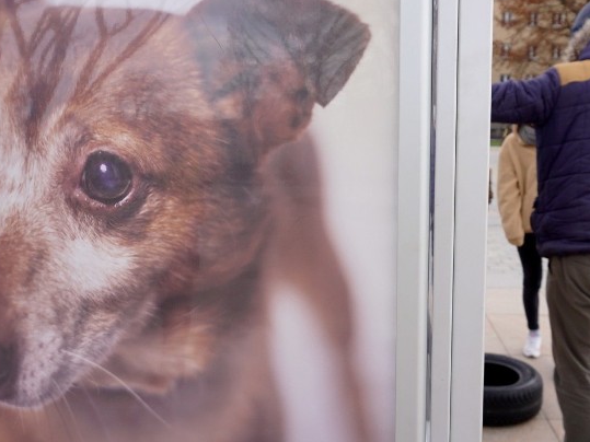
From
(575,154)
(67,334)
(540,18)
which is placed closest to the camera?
(67,334)

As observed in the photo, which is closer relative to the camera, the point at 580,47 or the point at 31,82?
the point at 31,82

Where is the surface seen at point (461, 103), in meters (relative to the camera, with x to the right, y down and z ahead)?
(0.31, -0.22, 1.16)

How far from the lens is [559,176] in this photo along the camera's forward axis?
2331 millimetres

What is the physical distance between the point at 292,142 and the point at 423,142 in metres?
0.25

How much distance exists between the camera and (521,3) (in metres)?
27.8

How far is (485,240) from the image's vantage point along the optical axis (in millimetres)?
1180

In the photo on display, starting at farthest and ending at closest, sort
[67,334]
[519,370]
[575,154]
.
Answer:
[519,370]
[575,154]
[67,334]

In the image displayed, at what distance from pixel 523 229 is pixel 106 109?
325 centimetres

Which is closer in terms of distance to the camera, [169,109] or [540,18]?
[169,109]

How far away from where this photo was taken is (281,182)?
126 centimetres

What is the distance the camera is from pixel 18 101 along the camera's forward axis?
1.35 meters

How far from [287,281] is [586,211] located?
146 centimetres

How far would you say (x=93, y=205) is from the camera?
4.38 feet

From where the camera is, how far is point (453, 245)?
1187mm

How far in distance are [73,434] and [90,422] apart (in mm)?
48

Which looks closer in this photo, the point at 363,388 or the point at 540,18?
the point at 363,388

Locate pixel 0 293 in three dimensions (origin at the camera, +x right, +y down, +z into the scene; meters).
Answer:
(-0.60, 0.15, 1.39)

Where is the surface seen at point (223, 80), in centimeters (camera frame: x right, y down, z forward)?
(-14, -27, 126)

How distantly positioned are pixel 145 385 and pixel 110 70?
0.65 meters

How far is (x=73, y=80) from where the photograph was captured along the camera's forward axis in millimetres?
1316

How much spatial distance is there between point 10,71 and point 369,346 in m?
0.91

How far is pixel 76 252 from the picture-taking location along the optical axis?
1.35 meters
